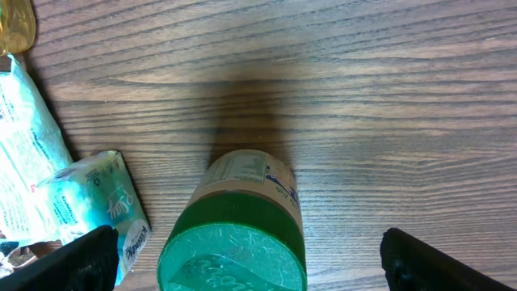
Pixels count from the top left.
Question: Spin the picture a full turn in its own plane. Which side of the green-lidded jar is the teal tissue pack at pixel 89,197 on then, right or left?
A: left
B: right
Answer: A

Question: Would the teal tissue pack need a longer hook than the green-lidded jar to pull it in to the camera?
A: yes
B: no
Answer: A

Question: Would tapping the teal tissue pack from the left move it closer to the middle of the image?
A: yes
B: no
Answer: A

Question: If someone looked at this image through the back of the sheet, on which side of the green-lidded jar would they see the yellow liquid bottle at pixel 17,21, right or left?
A: left
B: right
Answer: B

Question: If I tell the robot to shift its gripper leftward in the camera frame, will that help it reach the yellow liquid bottle at pixel 17,21?
A: no
B: yes
Answer: B

Question: In a re-render with exponential distance fog, which would show weaker contrast, the teal tissue pack or the green-lidded jar?
A: the teal tissue pack
B: the green-lidded jar
Answer: A

